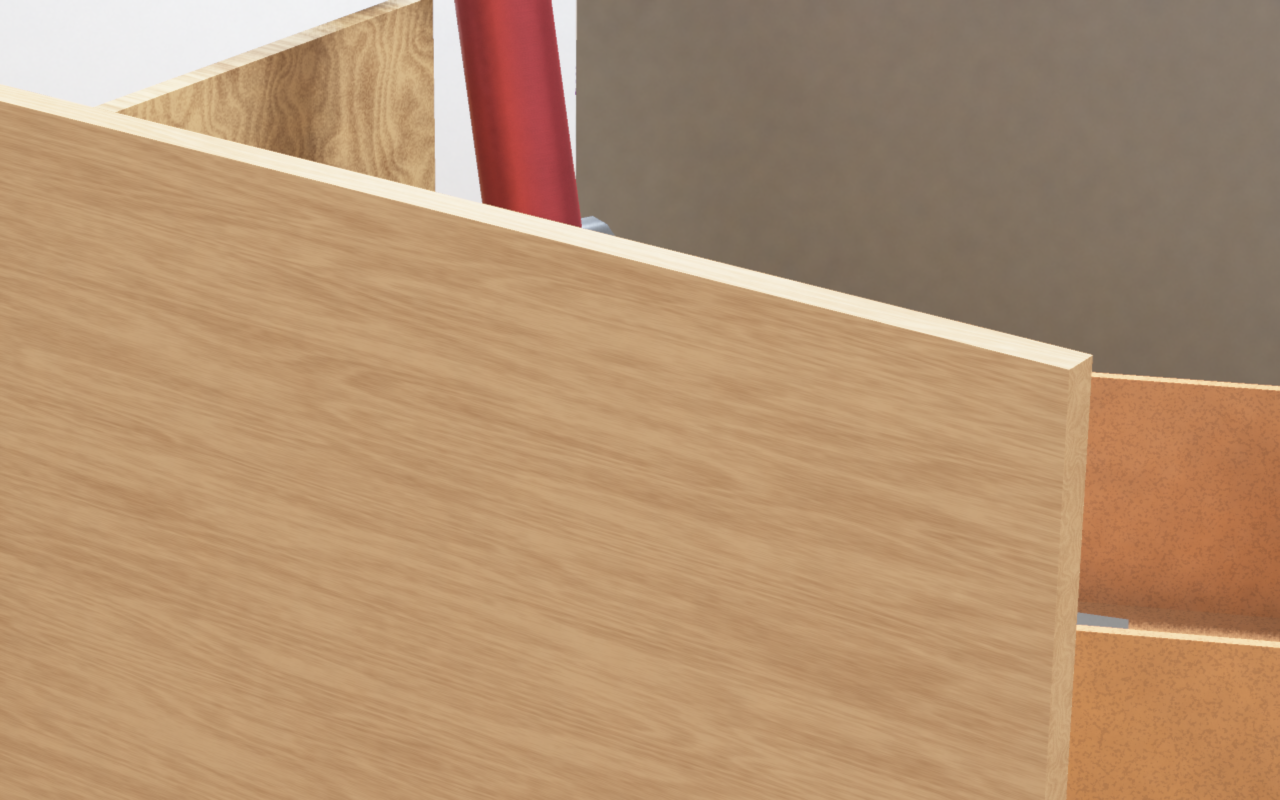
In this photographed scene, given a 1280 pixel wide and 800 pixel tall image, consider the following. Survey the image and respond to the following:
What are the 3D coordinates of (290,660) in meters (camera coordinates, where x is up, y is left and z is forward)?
(-0.130, 0.174, 1.852)

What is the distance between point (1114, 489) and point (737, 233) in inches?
22.86

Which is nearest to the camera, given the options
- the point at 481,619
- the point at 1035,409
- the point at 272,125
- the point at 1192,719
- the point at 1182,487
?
the point at 1035,409

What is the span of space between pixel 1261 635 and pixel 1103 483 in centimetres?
14.7

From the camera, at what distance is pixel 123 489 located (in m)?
1.884

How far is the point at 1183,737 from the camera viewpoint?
2.154m

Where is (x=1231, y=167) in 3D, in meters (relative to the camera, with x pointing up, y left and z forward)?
(0.171, -0.434, 2.736)

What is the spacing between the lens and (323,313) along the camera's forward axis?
1765 mm

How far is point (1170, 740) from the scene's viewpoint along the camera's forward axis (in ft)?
7.076

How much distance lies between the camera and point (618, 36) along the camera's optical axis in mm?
3026

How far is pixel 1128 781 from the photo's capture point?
217.1 centimetres

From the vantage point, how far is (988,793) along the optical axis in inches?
63.93

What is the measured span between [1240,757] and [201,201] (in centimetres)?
73.1

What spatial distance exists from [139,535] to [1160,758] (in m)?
0.635

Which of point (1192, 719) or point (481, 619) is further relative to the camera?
point (1192, 719)

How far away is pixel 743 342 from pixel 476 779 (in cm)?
30.1

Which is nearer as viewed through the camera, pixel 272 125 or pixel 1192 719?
pixel 1192 719

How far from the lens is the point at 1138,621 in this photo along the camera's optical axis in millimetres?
2536

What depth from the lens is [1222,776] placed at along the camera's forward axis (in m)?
2.159

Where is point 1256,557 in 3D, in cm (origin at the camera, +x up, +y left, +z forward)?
(-10.7, -41.8, 252.9)

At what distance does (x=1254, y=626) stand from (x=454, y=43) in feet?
8.030

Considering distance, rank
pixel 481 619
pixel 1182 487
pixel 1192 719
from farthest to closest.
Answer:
1. pixel 1182 487
2. pixel 1192 719
3. pixel 481 619
